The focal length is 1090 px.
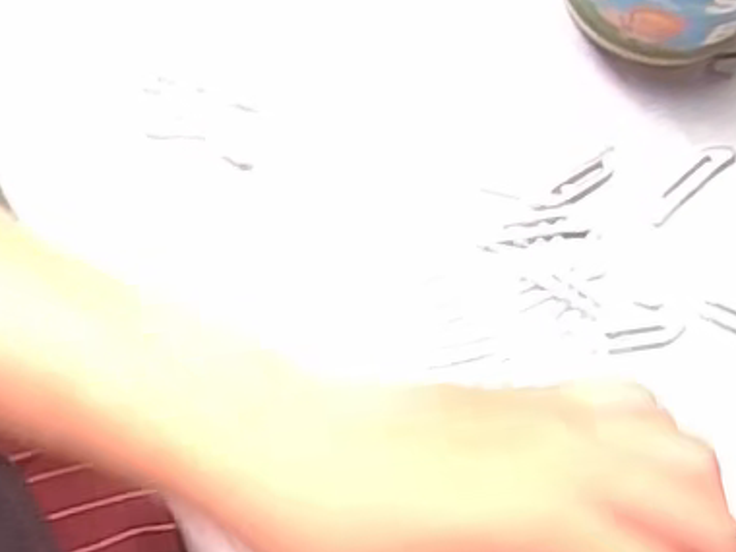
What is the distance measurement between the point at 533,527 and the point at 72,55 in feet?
0.96

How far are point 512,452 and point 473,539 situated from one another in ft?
0.07

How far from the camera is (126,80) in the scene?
428 mm

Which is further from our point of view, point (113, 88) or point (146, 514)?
point (113, 88)

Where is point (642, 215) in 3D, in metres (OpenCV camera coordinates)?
(0.102, -0.022, 0.409)

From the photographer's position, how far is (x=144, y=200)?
0.41 metres

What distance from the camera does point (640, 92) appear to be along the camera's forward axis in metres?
0.43

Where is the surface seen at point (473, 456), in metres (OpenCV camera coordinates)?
(0.023, 0.040, 0.242)

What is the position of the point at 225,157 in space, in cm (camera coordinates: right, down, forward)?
(-5.5, -4.5, 41.7)

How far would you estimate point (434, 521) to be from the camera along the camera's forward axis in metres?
0.23

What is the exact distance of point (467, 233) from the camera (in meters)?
0.41

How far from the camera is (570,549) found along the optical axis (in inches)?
8.98

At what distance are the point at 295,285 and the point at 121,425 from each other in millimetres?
157

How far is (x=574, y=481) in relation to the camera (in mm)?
234

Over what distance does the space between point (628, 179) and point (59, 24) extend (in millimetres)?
234

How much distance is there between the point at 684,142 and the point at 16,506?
274 mm

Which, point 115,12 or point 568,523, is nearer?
point 568,523

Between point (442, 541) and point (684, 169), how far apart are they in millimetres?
230

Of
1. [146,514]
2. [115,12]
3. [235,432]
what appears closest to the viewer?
[235,432]

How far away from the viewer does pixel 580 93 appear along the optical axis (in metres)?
0.43

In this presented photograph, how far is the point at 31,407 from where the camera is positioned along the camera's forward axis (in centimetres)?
25.6

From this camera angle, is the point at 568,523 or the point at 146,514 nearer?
the point at 568,523

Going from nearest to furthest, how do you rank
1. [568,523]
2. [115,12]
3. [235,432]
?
[568,523] → [235,432] → [115,12]
